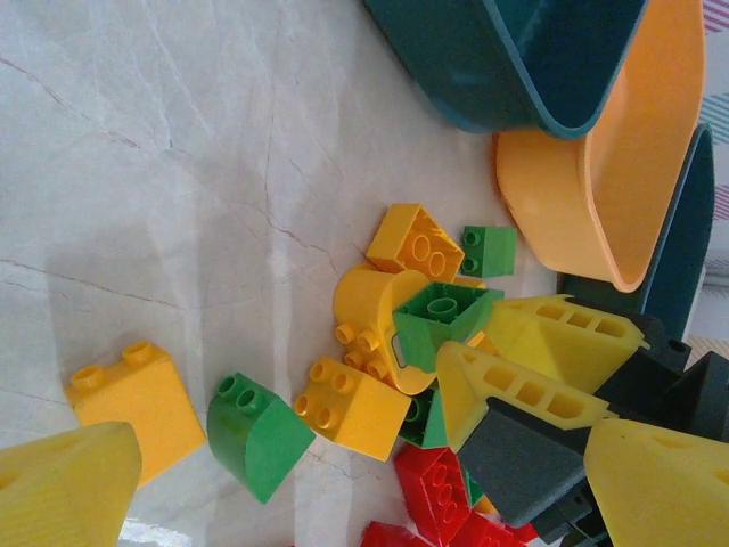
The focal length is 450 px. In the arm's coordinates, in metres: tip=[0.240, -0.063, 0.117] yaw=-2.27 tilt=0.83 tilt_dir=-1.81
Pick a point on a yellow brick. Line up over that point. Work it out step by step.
Yellow brick: pixel (125, 399)
Going straight down, the gripper lands at: (167, 347)
Gap right in the picture ≈ -0.019 m
Gap up in the picture ≈ -0.010 m
Picture right, in the arm's axes = (cos(yaw), sin(yaw)) = (cos(-2.27), sin(-2.27)) = (-0.644, -0.765)
Picture up, in the arm's axes = (-sin(yaw), cos(yaw)) = (0.765, -0.644)
Move = gap right × picture right + gap up × picture up = -0.019 × (-0.644, -0.765) + (-0.010) × (0.765, -0.644) = (0.005, 0.021) m
Goal = tip + move = (0.240, -0.063) + (0.005, 0.021) = (0.245, -0.042) m
Length of the move = √(0.005² + 0.021²) = 0.022 m
Already lined up (within 0.02 m)? 0.022 ≥ 0.02, so no
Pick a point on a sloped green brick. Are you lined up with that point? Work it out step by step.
Sloped green brick: pixel (257, 433)
Going straight down, the gripper lands at: (167, 347)
Gap right in the picture ≈ 0.019 m
Gap up in the picture ≈ -0.029 m
Picture right, in the arm's axes = (cos(yaw), sin(yaw)) = (cos(-2.27), sin(-2.27)) = (-0.644, -0.765)
Picture up, in the arm's axes = (-sin(yaw), cos(yaw)) = (0.765, -0.644)
Move = gap right × picture right + gap up × picture up = 0.019 × (-0.644, -0.765) + (-0.029) × (0.765, -0.644) = (-0.034, 0.004) m
Goal = tip + move = (0.240, -0.063) + (-0.034, 0.004) = (0.206, -0.059) m
Length of the move = √((-0.034)² + 0.004²) = 0.034 m
Lined up (within 0.02 m)? 0.034 ≥ 0.02, so no
